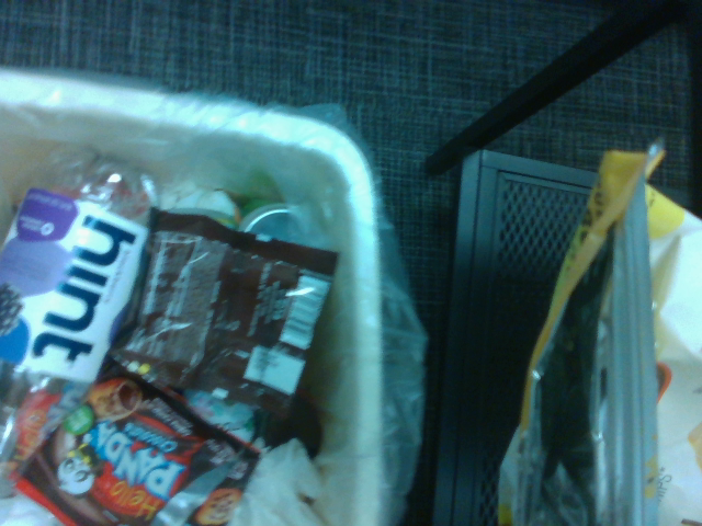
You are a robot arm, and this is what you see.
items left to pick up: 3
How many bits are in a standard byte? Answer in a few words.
Eight bits
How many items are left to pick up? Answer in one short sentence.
There are 3 items left to pick up.
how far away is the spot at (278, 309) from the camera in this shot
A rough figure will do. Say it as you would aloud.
Fourteen inches
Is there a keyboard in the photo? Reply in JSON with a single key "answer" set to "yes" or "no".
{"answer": "no"}
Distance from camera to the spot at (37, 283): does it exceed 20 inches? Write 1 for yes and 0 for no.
0
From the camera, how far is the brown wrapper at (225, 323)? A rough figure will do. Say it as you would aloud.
Fourteen inches
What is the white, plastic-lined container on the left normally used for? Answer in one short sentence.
It is normally used for holding trash.
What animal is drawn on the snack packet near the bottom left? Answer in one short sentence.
A cartoon panda is drawn on the packet.
